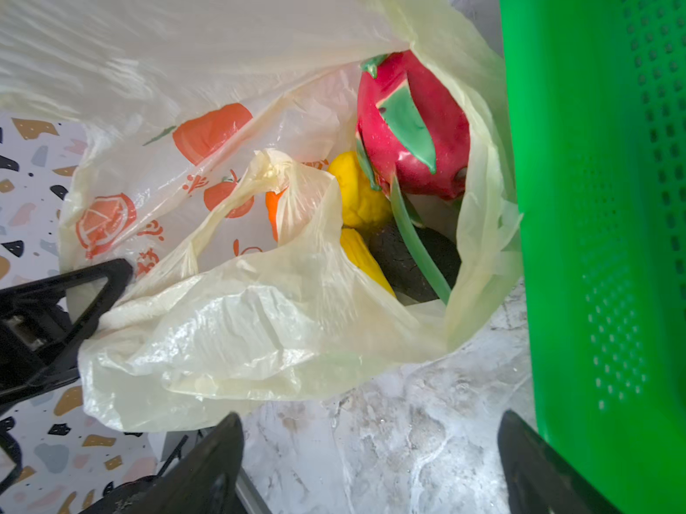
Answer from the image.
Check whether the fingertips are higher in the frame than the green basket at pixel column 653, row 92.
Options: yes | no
no
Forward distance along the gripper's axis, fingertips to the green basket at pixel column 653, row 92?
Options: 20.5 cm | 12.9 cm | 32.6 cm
12.9 cm
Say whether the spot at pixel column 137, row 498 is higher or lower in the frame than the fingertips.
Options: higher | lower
lower
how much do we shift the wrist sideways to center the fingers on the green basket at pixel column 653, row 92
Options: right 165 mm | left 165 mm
right 165 mm
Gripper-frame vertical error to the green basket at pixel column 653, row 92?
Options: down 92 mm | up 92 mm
up 92 mm
